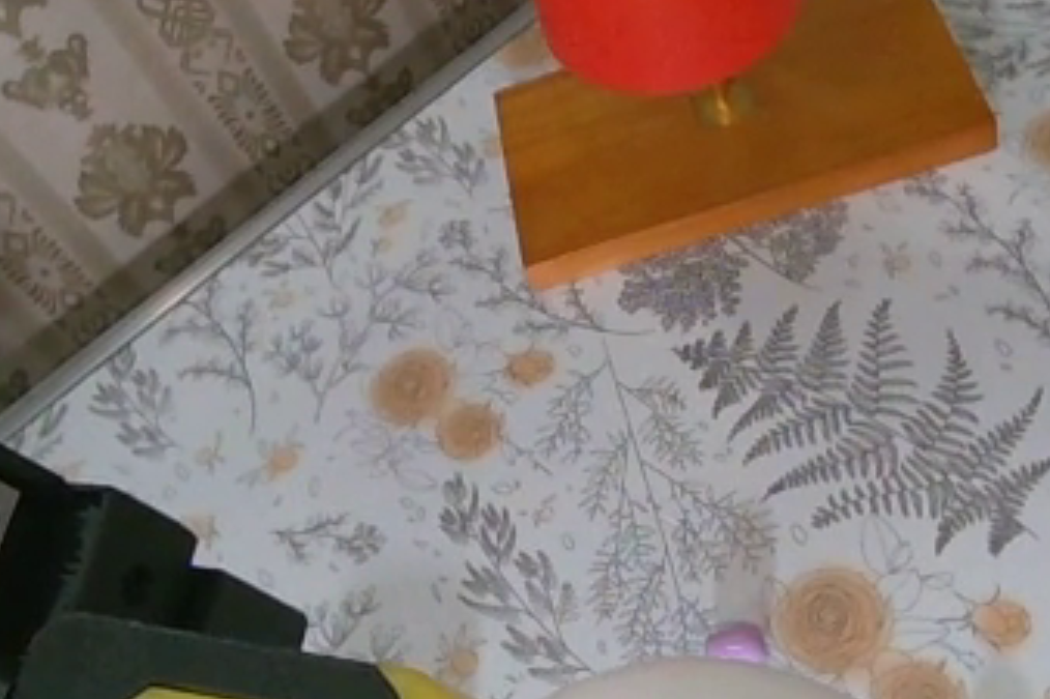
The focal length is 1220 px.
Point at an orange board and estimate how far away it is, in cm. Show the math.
Pixel: (868, 97)
Edge pixels: (509, 191), (957, 50)
Apparent span = sqrt((957 - 509)**2 + (191 - 50)**2) = 470 px
Physical span ~ 21.1 cm
Distance = focal length * physical span / apparent span = 1220 * 21.1 / 470 = 54.8 cm
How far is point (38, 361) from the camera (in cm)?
68.9
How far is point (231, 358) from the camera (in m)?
0.59
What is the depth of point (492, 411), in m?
0.53
